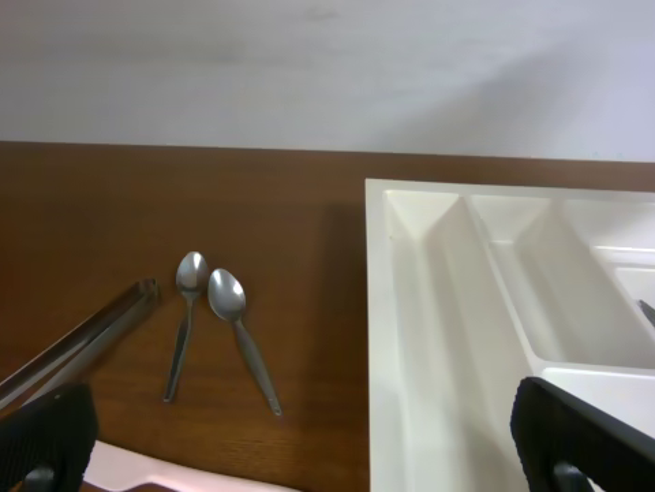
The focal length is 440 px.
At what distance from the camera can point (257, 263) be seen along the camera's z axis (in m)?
0.406

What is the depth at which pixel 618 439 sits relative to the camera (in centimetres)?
6.8

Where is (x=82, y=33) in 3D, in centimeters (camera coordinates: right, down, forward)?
(-32.0, -27.7, 56.0)

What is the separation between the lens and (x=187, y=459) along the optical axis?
0.251m

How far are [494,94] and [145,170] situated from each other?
461 mm

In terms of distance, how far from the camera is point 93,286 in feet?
1.232

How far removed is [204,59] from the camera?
1.866 ft

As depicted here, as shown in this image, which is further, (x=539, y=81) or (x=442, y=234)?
(x=539, y=81)

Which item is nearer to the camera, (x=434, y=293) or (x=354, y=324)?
(x=354, y=324)

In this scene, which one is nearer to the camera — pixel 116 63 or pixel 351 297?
pixel 351 297

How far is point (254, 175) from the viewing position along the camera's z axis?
55.7 centimetres

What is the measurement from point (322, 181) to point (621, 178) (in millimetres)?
375

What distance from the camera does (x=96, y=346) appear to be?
31.2 centimetres

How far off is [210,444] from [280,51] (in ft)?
1.552

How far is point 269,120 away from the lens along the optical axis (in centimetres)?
60.8

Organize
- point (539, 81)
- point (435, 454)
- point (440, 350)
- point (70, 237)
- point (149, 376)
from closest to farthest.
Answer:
1. point (435, 454)
2. point (149, 376)
3. point (440, 350)
4. point (70, 237)
5. point (539, 81)

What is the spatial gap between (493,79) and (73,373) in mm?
557

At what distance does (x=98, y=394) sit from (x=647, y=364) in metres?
0.348

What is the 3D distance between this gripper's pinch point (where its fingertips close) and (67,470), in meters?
0.048

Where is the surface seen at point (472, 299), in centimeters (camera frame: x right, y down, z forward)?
(11.5, 4.3, 35.6)

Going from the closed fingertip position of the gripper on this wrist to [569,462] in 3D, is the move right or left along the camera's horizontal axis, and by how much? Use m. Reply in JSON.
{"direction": "right", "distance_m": 0.048}

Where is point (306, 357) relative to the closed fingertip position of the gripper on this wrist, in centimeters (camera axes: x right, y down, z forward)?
(-1.0, 4.6, 22.2)

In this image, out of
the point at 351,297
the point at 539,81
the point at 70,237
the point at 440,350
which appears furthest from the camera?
the point at 539,81

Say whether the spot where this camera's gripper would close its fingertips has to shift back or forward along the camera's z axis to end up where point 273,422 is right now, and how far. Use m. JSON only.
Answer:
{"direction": "forward", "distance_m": 0.178}

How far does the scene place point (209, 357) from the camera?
0.314 metres

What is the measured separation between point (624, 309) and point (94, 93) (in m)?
0.652

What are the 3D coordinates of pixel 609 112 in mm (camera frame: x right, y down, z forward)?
(362, -171, 583)
